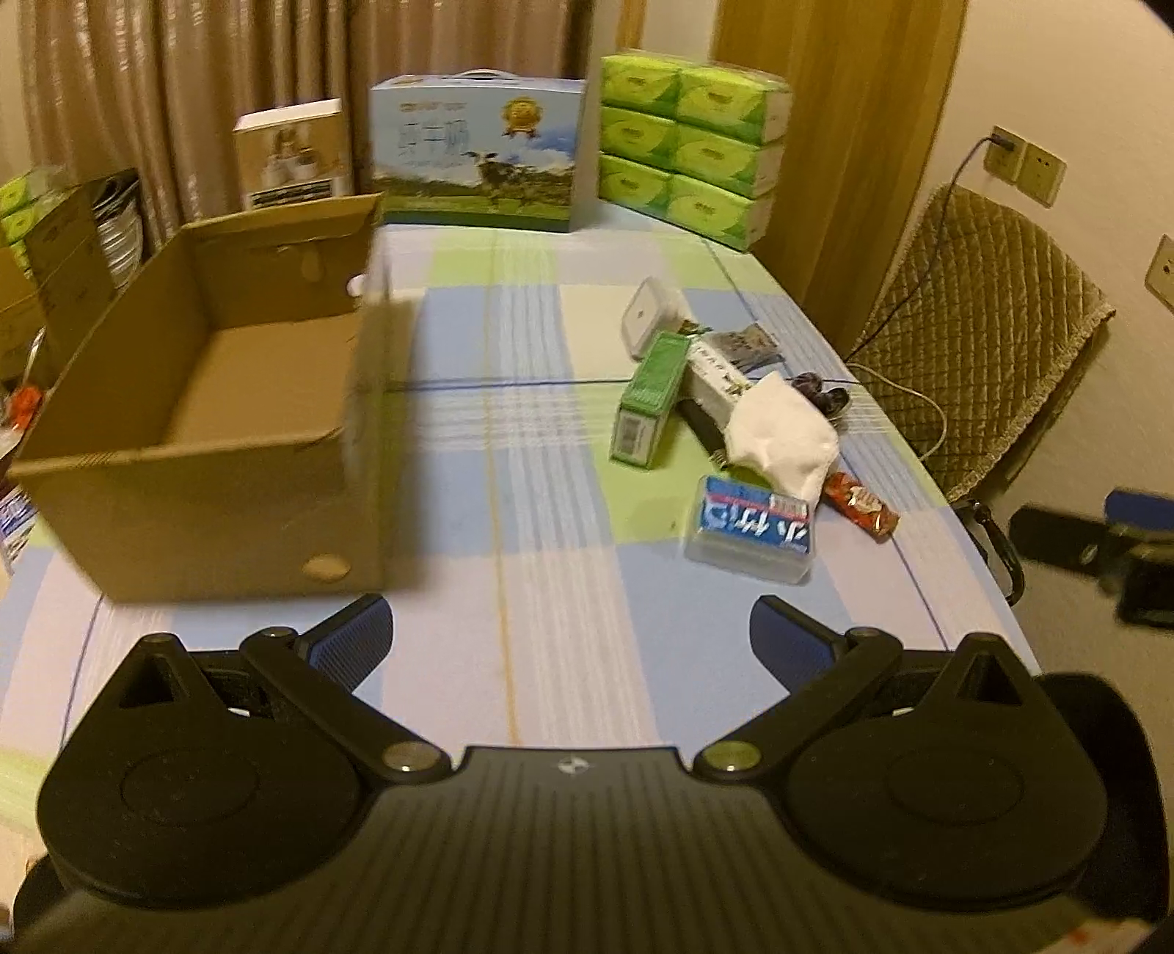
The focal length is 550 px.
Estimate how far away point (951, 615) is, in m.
0.33
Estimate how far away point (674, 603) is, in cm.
32.7
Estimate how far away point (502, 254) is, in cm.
63.5
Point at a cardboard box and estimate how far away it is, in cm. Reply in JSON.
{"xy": [202, 452], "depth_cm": 20.4}
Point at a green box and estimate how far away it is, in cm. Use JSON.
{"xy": [650, 395], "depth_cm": 38.0}
